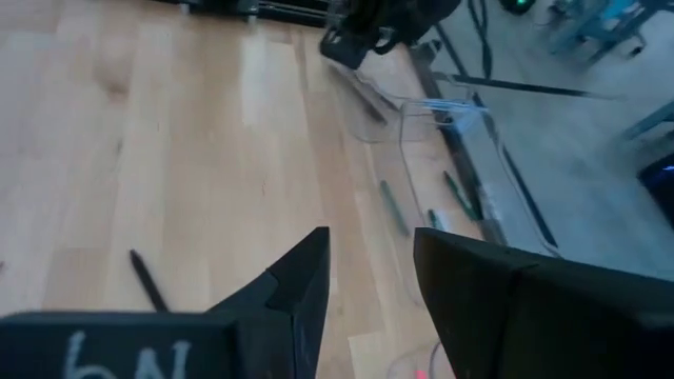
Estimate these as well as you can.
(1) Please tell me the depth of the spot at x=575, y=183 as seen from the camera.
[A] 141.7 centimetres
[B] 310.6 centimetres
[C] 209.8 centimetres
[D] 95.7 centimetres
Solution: C
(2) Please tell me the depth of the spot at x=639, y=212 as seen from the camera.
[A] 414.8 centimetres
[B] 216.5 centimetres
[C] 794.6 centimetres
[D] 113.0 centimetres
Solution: B
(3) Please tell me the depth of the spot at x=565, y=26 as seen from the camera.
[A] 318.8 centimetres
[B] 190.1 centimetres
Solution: A
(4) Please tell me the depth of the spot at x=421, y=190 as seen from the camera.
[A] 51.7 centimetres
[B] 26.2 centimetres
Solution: A
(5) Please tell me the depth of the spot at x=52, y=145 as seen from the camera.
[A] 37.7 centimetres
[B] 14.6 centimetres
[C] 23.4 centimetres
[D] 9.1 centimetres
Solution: A
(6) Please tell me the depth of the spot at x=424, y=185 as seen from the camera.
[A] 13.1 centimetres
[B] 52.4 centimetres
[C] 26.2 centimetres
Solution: B
